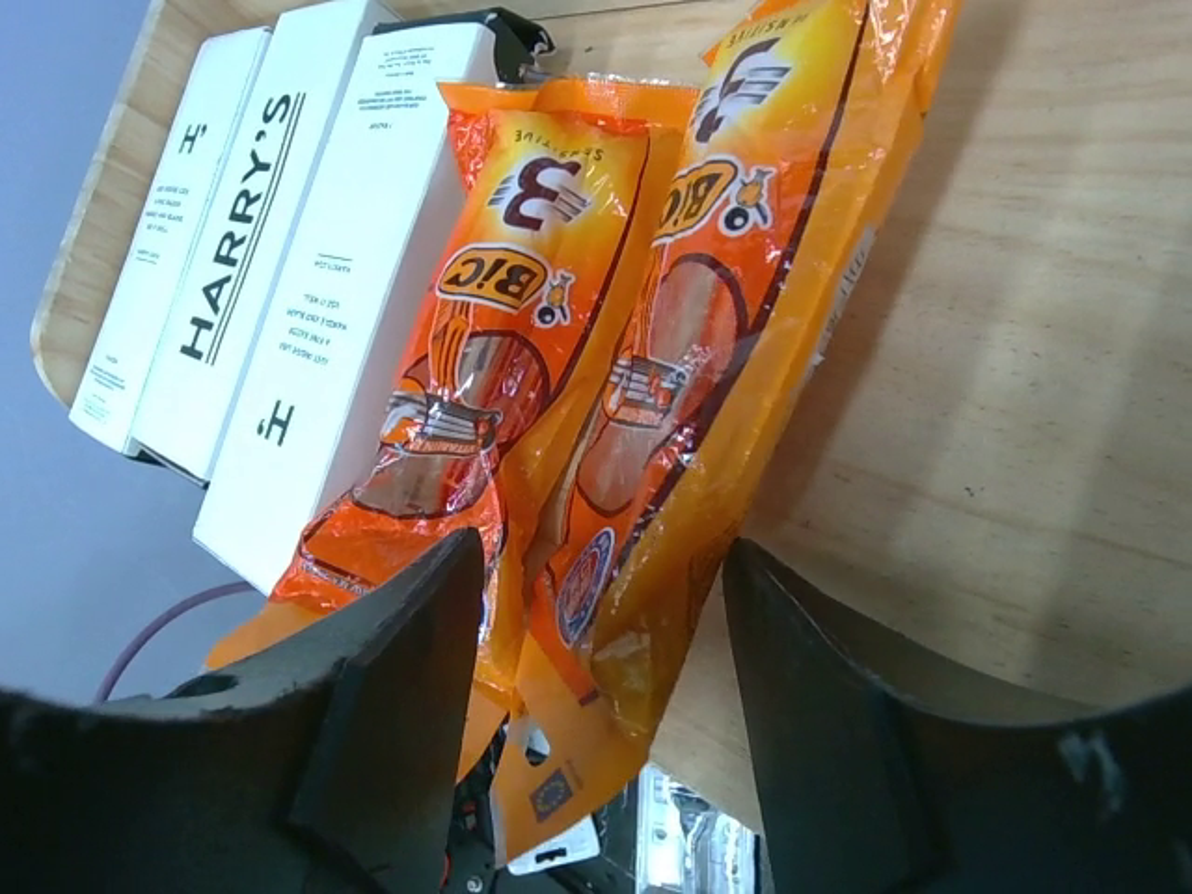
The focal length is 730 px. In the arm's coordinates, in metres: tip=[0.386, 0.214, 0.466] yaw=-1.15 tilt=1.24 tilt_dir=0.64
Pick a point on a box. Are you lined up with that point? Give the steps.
Box: pixel (226, 69)
Spot straight below the gripper: (594, 549)
Offset right in the picture ≈ -0.156 m
Offset up in the picture ≈ 0.198 m
Picture right, in the arm's axes = (cos(yaw), sin(yaw)) = (cos(-1.15), sin(-1.15)) = (0.408, -0.913)
Picture up, in the arm's axes = (-sin(yaw), cos(yaw)) = (0.913, 0.408)
Move = offset right * picture right + offset up * picture up = -0.156 * (0.408, -0.913) + 0.198 * (0.913, 0.408) = (0.117, 0.223) m
New position = tip + move = (0.386, 0.214) + (0.117, 0.223) = (0.503, 0.437) m
Length of the move = sqrt(0.117^2 + 0.223^2) = 0.252 m
Lined up (within 0.02 m)? 0.252 >= 0.02, so no
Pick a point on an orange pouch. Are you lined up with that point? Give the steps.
Orange pouch: pixel (805, 129)
Spot straight below the gripper: (594, 549)
Offset right in the picture ≈ 0.056 m
Offset up in the picture ≈ 0.064 m
Picture right, in the arm's axes = (cos(yaw), sin(yaw)) = (cos(-1.15), sin(-1.15)) = (0.408, -0.913)
Picture up, in the arm's axes = (-sin(yaw), cos(yaw)) = (0.913, 0.408)
Move = offset right * picture right + offset up * picture up = 0.056 * (0.408, -0.913) + 0.064 * (0.913, 0.408) = (0.081, -0.025) m
New position = tip + move = (0.386, 0.214) + (0.081, -0.025) = (0.467, 0.189) m
Length of the move = sqrt(0.081^2 + (-0.025)^2) = 0.085 m
Lined up (within 0.02 m)? 0.085 >= 0.02, so no
